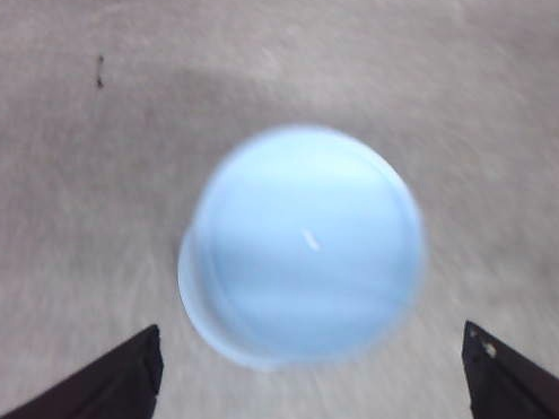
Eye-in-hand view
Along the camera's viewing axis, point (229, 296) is 12 centimeters out.
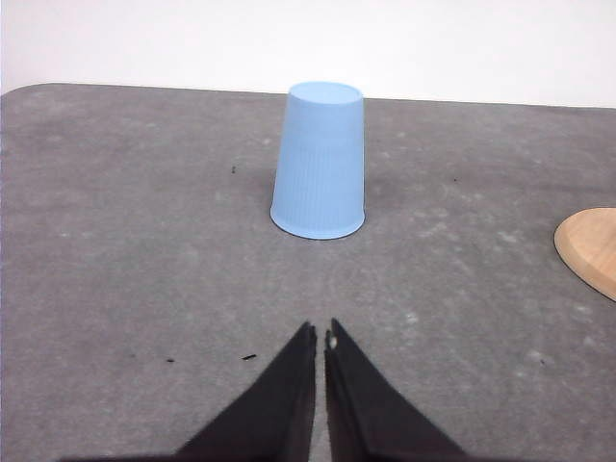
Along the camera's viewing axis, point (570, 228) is 38 centimeters out.
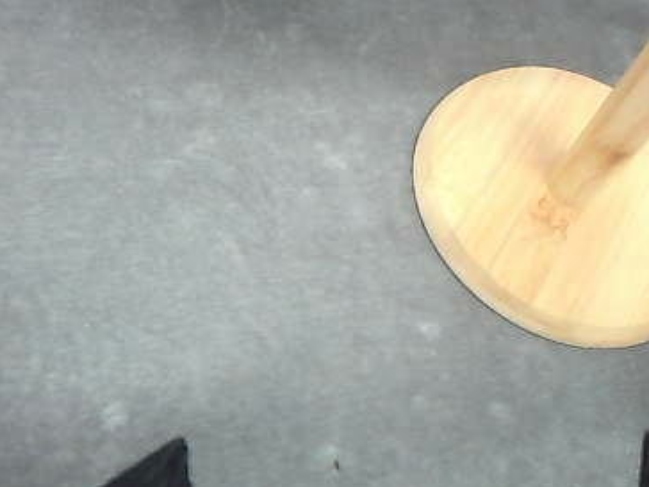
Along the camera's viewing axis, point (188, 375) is 31 centimeters out.
